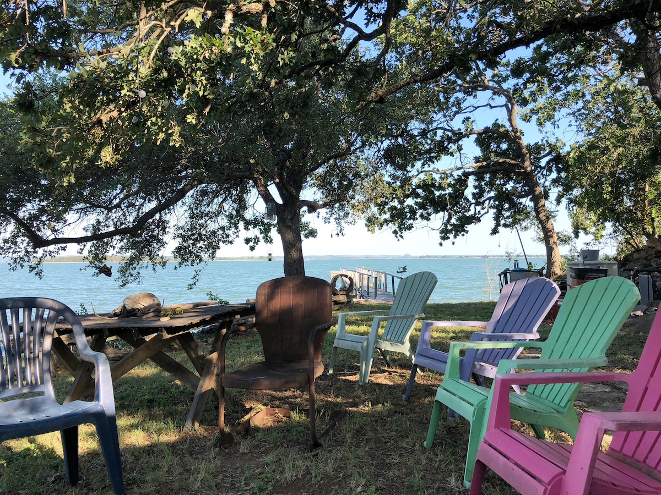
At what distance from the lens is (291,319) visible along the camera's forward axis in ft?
11.4

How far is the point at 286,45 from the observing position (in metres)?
3.42

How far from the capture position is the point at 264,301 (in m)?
3.48

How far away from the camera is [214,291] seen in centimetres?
2948

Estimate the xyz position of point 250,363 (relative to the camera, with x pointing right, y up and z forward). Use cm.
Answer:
(-93, -134, 518)

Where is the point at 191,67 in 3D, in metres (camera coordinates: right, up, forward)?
(-0.87, 1.13, 2.79)

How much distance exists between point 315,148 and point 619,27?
4.99 metres

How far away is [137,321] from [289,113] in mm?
2203

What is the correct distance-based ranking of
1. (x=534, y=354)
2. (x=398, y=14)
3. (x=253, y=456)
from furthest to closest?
(x=534, y=354)
(x=398, y=14)
(x=253, y=456)

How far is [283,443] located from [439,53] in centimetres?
384

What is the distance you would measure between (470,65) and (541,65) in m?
3.07

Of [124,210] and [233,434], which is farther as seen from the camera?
[124,210]

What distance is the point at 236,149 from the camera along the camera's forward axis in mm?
6719

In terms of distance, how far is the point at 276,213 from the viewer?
9.98 m

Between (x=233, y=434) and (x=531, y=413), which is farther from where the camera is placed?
(x=233, y=434)

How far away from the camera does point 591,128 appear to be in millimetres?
10750

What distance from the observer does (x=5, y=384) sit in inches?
94.1

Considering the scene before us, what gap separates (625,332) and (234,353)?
18.6 feet

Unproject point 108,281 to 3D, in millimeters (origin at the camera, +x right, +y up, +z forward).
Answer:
(-19995, -3048, 40219)

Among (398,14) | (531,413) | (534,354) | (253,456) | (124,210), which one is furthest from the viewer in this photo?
(124,210)

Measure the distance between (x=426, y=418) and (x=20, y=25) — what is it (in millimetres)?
3486

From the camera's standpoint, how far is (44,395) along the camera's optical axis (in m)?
2.38
